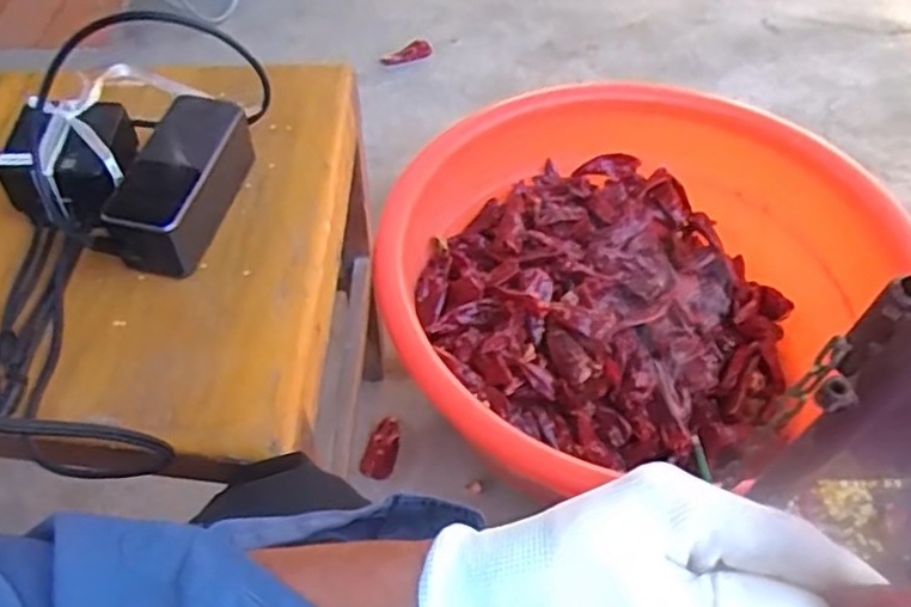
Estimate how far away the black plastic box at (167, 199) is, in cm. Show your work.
Endpoints: (228, 101), (133, 268)
Physical size ≈ 13.5 cm
Size in the image = √((228 − 133)² + (268 − 101)²) = 192 px
Focal length ≈ 740 px
Distance = focal length × physical size / size in the image = 740 × 13.5 / 192 = 52.0 cm
